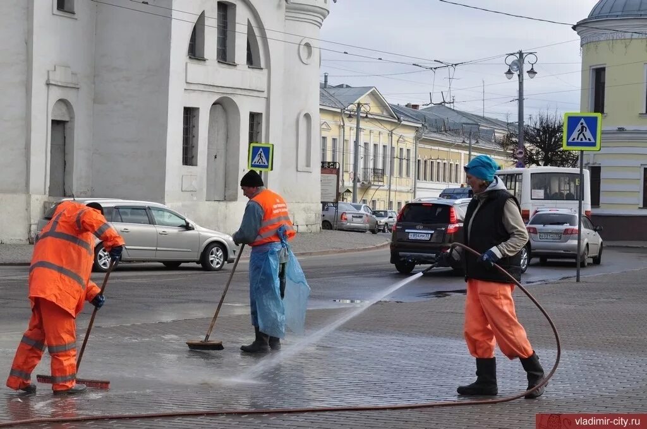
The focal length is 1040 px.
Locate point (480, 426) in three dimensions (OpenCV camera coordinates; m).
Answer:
(1.02, 1.38, 6.73)

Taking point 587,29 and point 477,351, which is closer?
point 477,351

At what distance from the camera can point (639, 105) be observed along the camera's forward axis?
46688mm

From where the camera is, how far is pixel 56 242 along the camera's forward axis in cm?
768

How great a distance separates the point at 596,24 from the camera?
47.0 meters

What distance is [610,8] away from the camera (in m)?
47.1

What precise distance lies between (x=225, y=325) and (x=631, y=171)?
122 feet

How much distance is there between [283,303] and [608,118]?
39.4 metres

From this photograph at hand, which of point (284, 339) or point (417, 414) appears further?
point (284, 339)

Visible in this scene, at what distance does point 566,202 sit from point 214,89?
1278cm

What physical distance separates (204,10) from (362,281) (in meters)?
16.7

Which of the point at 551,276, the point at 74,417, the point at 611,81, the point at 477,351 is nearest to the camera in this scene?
the point at 74,417

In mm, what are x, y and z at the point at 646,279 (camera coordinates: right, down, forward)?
(6893, 1398, 22219)

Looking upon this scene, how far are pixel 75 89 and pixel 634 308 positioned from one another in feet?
70.0

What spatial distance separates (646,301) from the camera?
55.7ft

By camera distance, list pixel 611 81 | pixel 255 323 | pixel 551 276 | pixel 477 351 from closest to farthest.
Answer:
pixel 477 351, pixel 255 323, pixel 551 276, pixel 611 81

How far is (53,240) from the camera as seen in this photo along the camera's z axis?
7695 millimetres

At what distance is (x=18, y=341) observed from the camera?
35.3ft

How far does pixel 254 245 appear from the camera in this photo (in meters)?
10.5

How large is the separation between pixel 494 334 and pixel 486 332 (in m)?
0.07

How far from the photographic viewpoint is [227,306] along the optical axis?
15.3 meters

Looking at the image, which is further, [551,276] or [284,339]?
[551,276]

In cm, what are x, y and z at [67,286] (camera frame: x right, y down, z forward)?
(-187, 53, 761)
